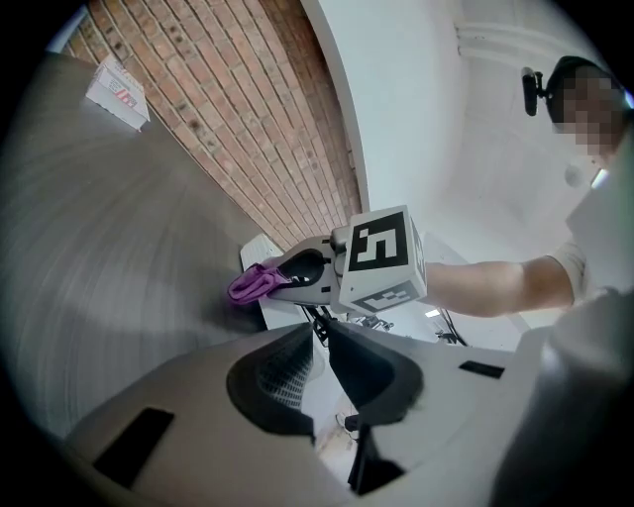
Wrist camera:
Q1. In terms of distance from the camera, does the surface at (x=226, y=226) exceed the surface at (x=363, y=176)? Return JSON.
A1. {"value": false}

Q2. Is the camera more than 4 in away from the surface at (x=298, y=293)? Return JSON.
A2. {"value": true}

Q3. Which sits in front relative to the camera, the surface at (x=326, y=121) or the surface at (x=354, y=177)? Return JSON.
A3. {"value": "surface at (x=326, y=121)"}

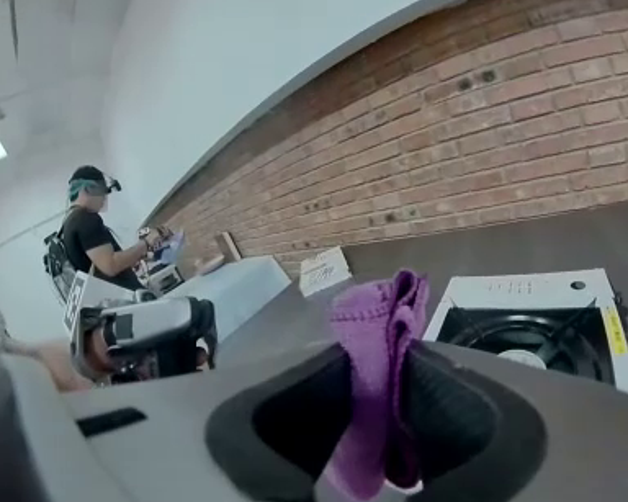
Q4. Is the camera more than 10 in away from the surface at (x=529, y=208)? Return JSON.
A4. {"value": true}

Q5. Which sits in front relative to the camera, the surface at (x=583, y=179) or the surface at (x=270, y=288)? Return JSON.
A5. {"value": "surface at (x=583, y=179)"}

